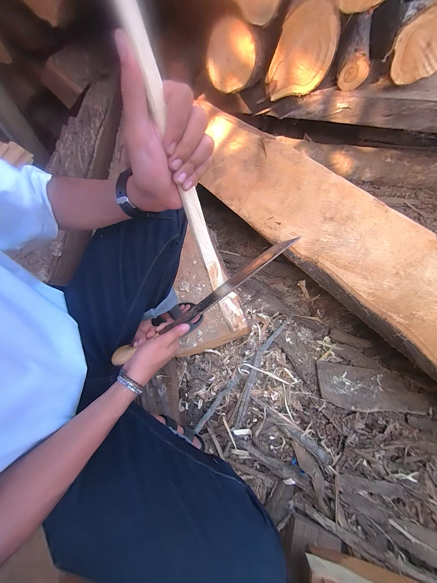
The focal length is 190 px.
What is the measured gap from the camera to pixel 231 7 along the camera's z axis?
720 millimetres

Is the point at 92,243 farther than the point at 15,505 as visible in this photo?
Yes

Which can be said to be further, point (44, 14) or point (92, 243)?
point (44, 14)

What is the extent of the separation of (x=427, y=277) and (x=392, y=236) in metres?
0.14

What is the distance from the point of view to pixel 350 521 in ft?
1.79

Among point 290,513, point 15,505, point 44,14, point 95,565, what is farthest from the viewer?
point 44,14

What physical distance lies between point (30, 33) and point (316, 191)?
1.99 metres

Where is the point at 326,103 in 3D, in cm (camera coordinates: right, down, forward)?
(46.3, -80.4, 82.4)

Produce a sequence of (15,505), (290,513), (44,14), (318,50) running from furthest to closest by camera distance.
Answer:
(44,14)
(318,50)
(290,513)
(15,505)

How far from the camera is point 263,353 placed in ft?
2.50

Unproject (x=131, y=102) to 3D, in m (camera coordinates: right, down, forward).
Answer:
(-0.068, -0.148, 0.151)

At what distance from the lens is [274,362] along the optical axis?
76.2cm

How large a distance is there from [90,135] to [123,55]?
1.33m

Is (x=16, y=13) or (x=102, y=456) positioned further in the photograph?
(x=16, y=13)

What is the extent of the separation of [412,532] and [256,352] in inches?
23.81

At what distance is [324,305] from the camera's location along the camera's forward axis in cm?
86.1

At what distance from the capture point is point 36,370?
0.26 metres

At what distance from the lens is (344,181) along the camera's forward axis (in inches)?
23.53

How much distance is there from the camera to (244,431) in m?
0.68

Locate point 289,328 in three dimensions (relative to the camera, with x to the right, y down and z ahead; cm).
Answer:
(29.5, 15.4, 80.5)

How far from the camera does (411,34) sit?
1.973 ft

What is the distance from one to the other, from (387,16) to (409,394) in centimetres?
134.5

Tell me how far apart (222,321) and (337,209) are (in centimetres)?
51.3
